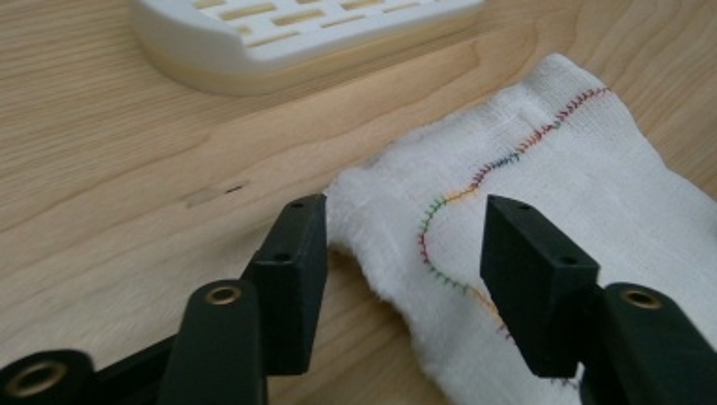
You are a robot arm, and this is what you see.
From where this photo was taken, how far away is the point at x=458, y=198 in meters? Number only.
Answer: 0.116
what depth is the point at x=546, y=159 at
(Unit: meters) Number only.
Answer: 0.147
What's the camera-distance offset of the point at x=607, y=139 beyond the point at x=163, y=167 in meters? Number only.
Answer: 0.041
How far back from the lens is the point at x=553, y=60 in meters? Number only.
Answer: 0.164
